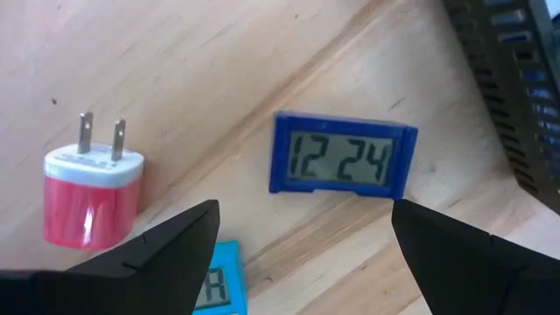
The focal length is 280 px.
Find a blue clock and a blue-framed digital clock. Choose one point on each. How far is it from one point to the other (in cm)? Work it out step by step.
Blue clock: at (222, 297), depth: about 13.8 cm
Blue-framed digital clock: at (337, 153), depth: about 12.5 cm
Gap in the image plane: about 8.8 cm
Depth gap = 13.8 - 12.5 = 1.3 cm
Straight-line distance = sqrt(gap in the image plane^2 + depth gap^2) = sqrt(8.8^2 + 1.3^2) = 8.9 cm
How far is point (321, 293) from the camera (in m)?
0.158
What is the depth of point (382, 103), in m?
0.133
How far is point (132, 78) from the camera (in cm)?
12.1
